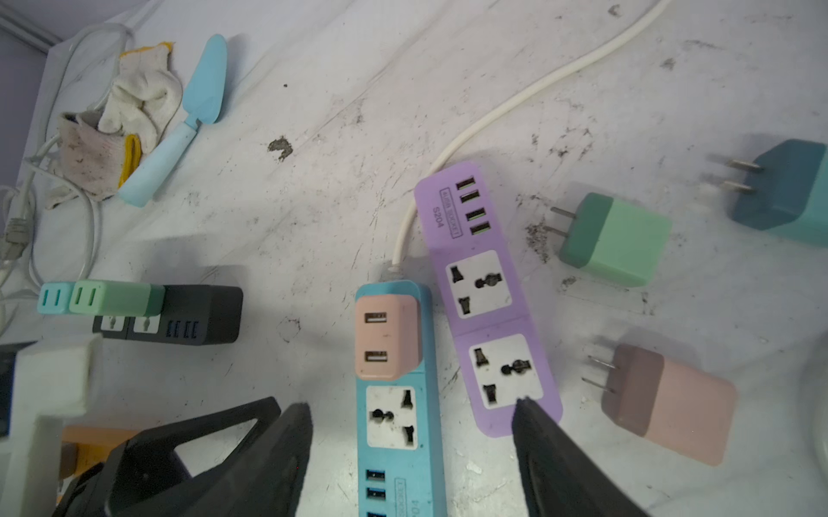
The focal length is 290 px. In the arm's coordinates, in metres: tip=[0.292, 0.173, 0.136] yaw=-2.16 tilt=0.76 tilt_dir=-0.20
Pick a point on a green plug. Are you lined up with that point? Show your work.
Green plug: at (112, 297)
Where the gripper would land if lowered vertically: (457, 371)
Gap right in the picture ≈ -0.264 m
Gap up in the picture ≈ 0.046 m
Picture right, in the arm's axes = (cos(yaw), sin(yaw)) = (cos(-2.16), sin(-2.16)) = (-0.556, -0.831)
Picture up, in the arm's axes = (-sin(yaw), cos(yaw)) = (0.831, -0.556)
Move = gap right · picture right + gap up · picture up = -0.264 · (-0.556, -0.831) + 0.046 · (0.831, -0.556) = (0.185, 0.194) m
New position = tip + move = (0.292, 0.173) + (0.185, 0.194) = (0.477, 0.367) m
Length of the move = √(0.185² + 0.194²) = 0.268 m
Lined up (within 0.02 m)? 0.268 ≥ 0.02, so no
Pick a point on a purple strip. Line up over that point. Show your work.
Purple strip: at (488, 300)
Where the gripper would land if lowered vertically: (457, 371)
Gap right in the picture ≈ 0.020 m
Gap up in the picture ≈ 0.040 m
Picture right, in the arm's axes = (cos(yaw), sin(yaw)) = (cos(-2.16), sin(-2.16)) = (-0.556, -0.831)
Picture up, in the arm's axes = (-sin(yaw), cos(yaw)) = (0.831, -0.556)
Move = gap right · picture right + gap up · picture up = 0.020 · (-0.556, -0.831) + 0.040 · (0.831, -0.556) = (0.022, -0.039) m
New position = tip + move = (0.292, 0.173) + (0.022, -0.039) = (0.314, 0.134) m
Length of the move = √(0.022² + (-0.039)²) = 0.045 m
Already lined up (within 0.02 m)? 0.045 ≥ 0.02, so no
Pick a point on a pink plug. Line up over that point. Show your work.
Pink plug: at (387, 333)
Where the gripper would land if lowered vertically: (457, 371)
Gap right in the picture ≈ -0.026 m
Gap up in the picture ≈ 0.023 m
Picture right, in the arm's axes = (cos(yaw), sin(yaw)) = (cos(-2.16), sin(-2.16)) = (-0.556, -0.831)
Picture up, in the arm's axes = (-sin(yaw), cos(yaw)) = (0.831, -0.556)
Move = gap right · picture right + gap up · picture up = -0.026 · (-0.556, -0.831) + 0.023 · (0.831, -0.556) = (0.034, 0.009) m
New position = tip + move = (0.292, 0.173) + (0.034, 0.009) = (0.326, 0.182) m
Length of the move = √(0.034² + 0.009²) = 0.035 m
Already lined up (within 0.02 m)? 0.035 ≥ 0.02, so no
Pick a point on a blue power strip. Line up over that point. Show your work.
Blue power strip: at (393, 484)
Where the gripper would land if lowered vertically: (457, 371)
Gap right in the picture ≈ -0.042 m
Gap up in the picture ≈ -0.062 m
Picture right, in the arm's axes = (cos(yaw), sin(yaw)) = (cos(-2.16), sin(-2.16)) = (-0.556, -0.831)
Picture up, in the arm's axes = (-sin(yaw), cos(yaw)) = (0.831, -0.556)
Move = gap right · picture right + gap up · picture up = -0.042 · (-0.556, -0.831) + (-0.062) · (0.831, -0.556) = (-0.028, 0.069) m
New position = tip + move = (0.292, 0.173) + (-0.028, 0.069) = (0.264, 0.242) m
Length of the move = √((-0.028)² + 0.069²) = 0.074 m
Already lined up (within 0.02 m)? 0.074 ≥ 0.02, so no
